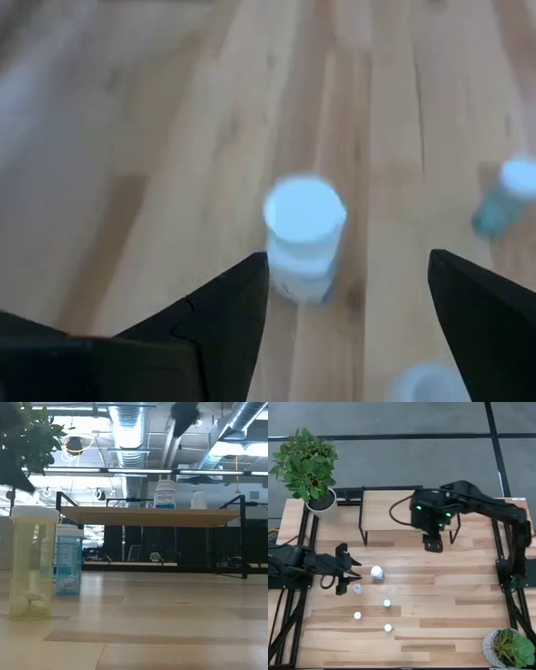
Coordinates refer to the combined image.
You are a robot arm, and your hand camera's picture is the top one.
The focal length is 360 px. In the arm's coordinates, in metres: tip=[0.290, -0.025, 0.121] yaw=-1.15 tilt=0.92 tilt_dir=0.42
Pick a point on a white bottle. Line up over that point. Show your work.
White bottle: pixel (303, 233)
Where the gripper would land: (333, 355)
Gap right in the image ~ -0.016 m
Gap up in the image ~ 0.039 m
Image right, in the arm's axes = (cos(yaw), sin(yaw)) = (cos(-1.15), sin(-1.15)) = (0.408, -0.913)
Image up, in the arm's axes = (-sin(yaw), cos(yaw)) = (0.913, 0.408)
Move = gap right * image right + gap up * image up = -0.016 * (0.408, -0.913) + 0.039 * (0.913, 0.408) = (0.029, 0.031) m
New position = tip + move = (0.290, -0.025) + (0.029, 0.031) = (0.319, 0.006) m
Distance to move = sqrt(0.029**2 + 0.031**2) = 0.042 m
Already lined up (within 0.02 m)? 0.042 >= 0.02, so no
